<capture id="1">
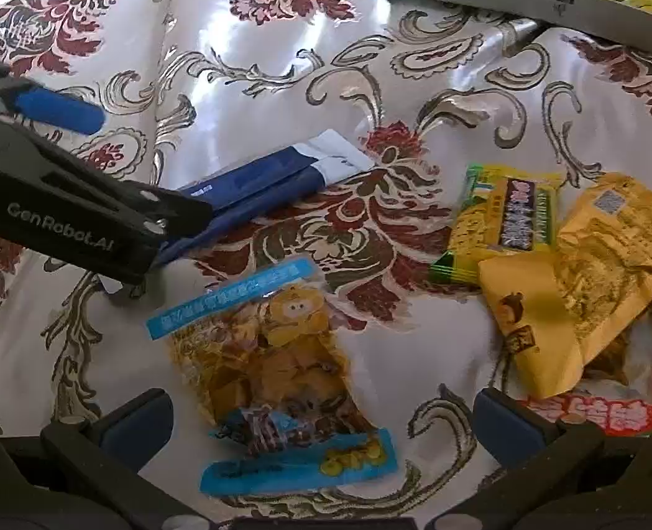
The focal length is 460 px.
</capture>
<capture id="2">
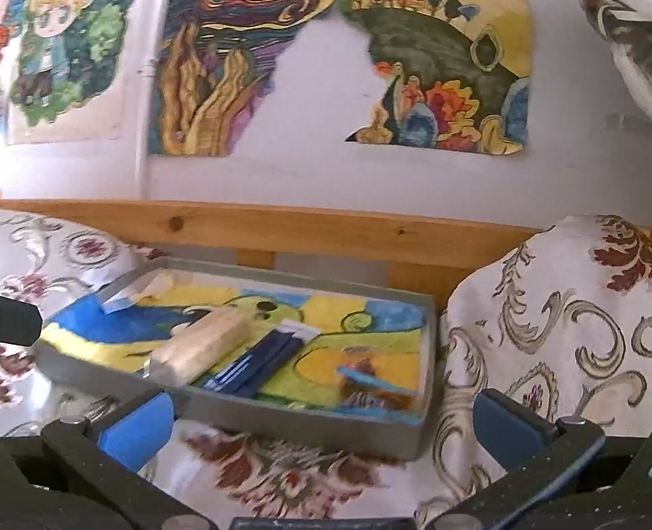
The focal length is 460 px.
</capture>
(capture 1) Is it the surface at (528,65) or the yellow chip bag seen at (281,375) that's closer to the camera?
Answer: The yellow chip bag seen at (281,375)
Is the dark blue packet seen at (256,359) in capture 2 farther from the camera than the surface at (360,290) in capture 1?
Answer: Yes
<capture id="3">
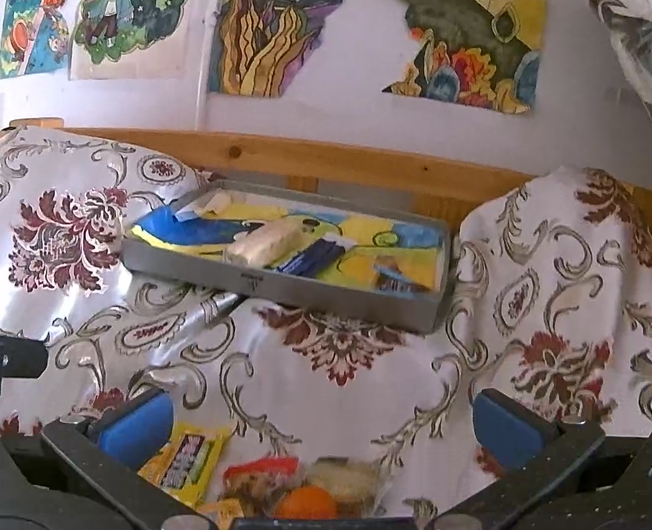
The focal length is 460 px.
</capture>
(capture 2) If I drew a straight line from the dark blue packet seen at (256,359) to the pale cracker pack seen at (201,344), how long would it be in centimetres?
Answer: 5.1 centimetres
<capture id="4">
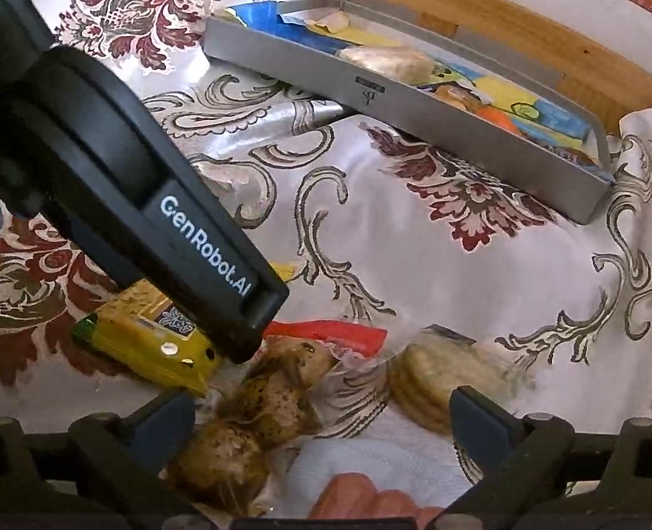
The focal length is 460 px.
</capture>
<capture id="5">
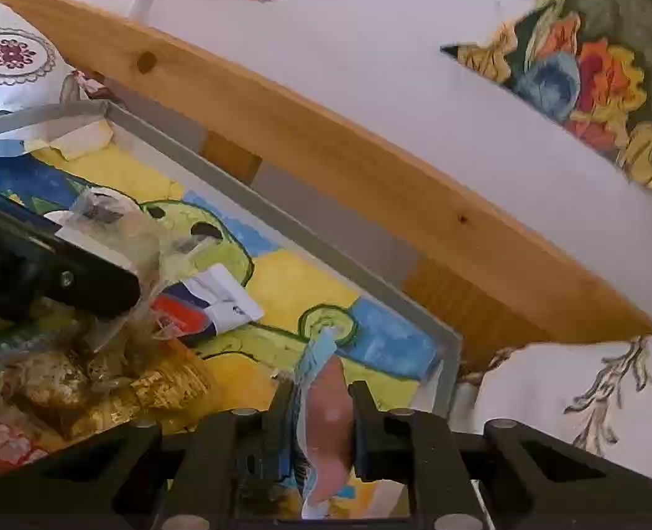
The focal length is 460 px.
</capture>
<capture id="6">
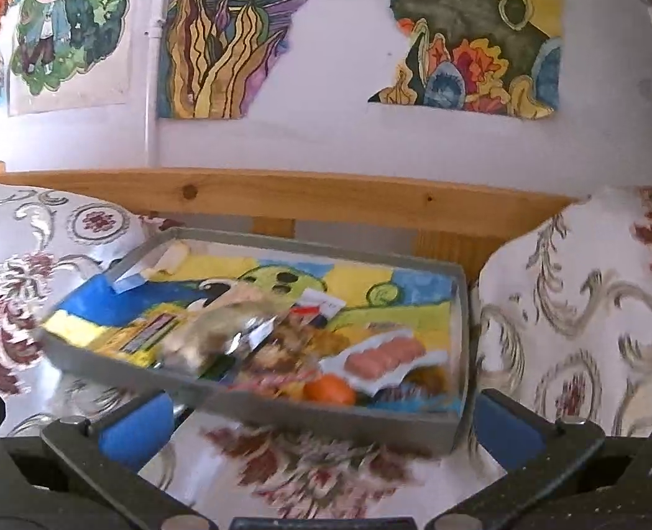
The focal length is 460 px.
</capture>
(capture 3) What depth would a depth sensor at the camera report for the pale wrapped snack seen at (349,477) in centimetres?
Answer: 28.2 centimetres
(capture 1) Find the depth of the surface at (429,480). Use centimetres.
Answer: 14.8 centimetres
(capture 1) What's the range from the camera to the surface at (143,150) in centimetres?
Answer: 30.3 centimetres
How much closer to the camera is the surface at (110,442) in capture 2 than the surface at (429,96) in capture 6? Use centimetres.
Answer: 44.7 centimetres
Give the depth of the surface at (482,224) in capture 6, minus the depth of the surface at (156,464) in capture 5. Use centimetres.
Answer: 41.7 centimetres
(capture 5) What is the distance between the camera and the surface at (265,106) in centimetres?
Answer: 33.0 centimetres
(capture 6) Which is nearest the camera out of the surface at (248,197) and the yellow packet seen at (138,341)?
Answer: The yellow packet seen at (138,341)
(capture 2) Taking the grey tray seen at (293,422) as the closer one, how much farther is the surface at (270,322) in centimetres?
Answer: 19.3 centimetres
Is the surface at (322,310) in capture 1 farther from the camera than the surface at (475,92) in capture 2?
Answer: No
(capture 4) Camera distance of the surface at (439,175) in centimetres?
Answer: 28.7 centimetres
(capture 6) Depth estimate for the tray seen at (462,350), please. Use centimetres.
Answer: 36.0 centimetres
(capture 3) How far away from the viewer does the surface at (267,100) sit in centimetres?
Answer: 71.8 centimetres
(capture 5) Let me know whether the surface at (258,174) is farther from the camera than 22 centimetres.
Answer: Yes
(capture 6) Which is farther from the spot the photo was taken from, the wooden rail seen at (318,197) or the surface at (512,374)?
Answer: The wooden rail seen at (318,197)
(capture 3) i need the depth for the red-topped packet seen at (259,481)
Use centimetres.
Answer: 28.1 centimetres
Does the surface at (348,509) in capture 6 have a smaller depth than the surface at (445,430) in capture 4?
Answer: No
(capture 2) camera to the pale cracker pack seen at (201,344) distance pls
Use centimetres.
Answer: 39.5 centimetres
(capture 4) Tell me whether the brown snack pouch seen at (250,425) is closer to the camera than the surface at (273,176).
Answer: Yes
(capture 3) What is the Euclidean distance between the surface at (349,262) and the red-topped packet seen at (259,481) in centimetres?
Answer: 31.7 centimetres
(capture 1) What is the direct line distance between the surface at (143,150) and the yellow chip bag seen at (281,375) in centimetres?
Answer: 21.5 centimetres
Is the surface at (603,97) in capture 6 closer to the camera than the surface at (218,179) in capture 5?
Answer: No
